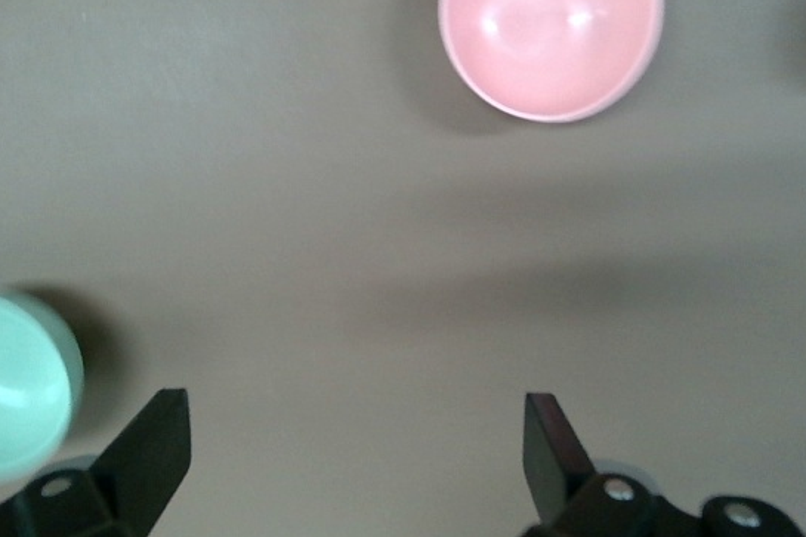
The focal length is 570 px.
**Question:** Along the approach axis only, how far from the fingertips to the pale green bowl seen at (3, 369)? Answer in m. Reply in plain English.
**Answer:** The axial distance from the jaws to the pale green bowl seen at (3, 369) is 0.26 m.

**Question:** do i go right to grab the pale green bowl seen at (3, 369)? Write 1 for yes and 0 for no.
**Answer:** 0

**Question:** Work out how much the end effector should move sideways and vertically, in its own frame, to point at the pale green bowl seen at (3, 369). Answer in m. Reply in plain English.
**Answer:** Aligning the claw with the pale green bowl seen at (3, 369) in the gripper frame takes 0.29 m left and 0.10 m down.

